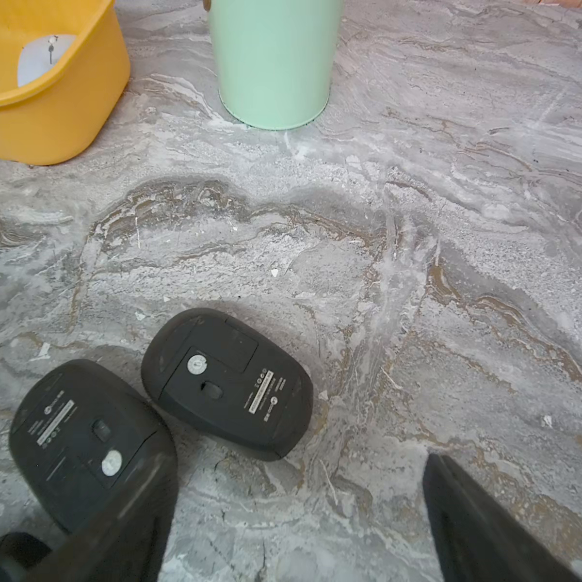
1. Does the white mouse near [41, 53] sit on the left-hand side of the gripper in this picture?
Yes.
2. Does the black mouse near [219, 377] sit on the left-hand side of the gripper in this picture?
Yes.
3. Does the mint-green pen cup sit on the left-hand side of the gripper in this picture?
Yes.
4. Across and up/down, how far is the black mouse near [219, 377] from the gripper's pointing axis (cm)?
4.7 cm to the left and 3.5 cm down.
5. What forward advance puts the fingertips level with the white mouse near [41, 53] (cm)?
27.3 cm.
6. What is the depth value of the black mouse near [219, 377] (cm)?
18.1 cm.
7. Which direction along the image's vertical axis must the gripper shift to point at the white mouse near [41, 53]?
Up.
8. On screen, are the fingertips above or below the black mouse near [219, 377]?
Below.
